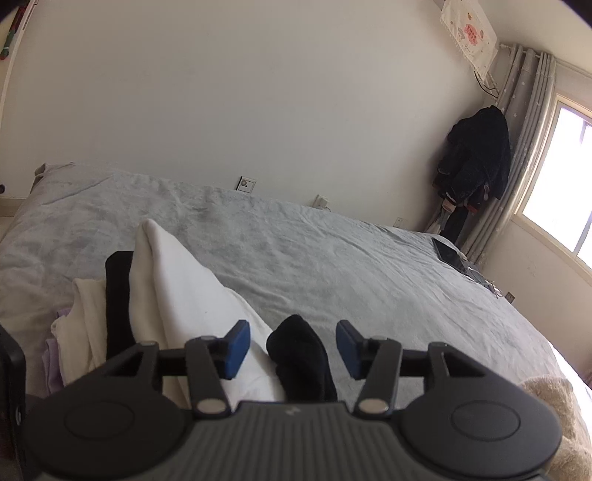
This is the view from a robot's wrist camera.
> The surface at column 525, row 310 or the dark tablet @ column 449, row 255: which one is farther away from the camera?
The surface at column 525, row 310.
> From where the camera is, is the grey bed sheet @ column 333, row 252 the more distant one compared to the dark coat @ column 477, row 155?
No
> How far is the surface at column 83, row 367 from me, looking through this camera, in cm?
It's about 15.4 centimeters away.
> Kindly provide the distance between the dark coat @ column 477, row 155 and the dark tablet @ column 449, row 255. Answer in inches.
~44.0 inches
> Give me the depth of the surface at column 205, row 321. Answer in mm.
182 millimeters from the camera.
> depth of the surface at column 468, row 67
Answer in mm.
Roughly 1449 millimeters from the viewpoint.
